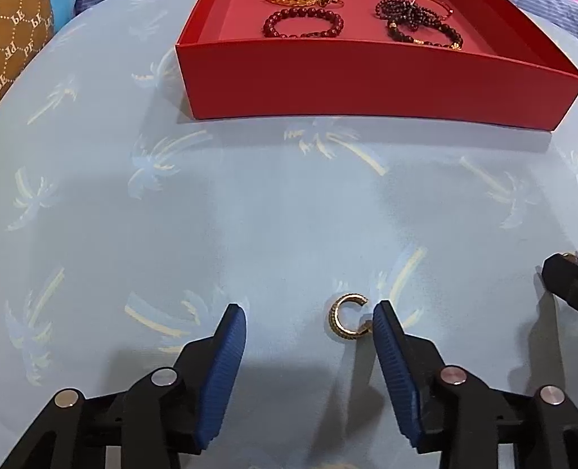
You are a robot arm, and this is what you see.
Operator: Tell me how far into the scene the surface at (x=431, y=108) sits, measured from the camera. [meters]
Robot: Roughly 0.173 m from the viewpoint.
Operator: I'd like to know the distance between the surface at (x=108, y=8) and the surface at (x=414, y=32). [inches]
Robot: Approximately 12.3 in.
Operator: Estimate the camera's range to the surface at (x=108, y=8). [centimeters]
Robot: About 27.9 cm.
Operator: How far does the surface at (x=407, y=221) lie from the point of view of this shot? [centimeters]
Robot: About 14.9 cm from the camera.
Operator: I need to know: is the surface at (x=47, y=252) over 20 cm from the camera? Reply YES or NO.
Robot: NO
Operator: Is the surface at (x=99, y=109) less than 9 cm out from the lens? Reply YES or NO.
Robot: NO
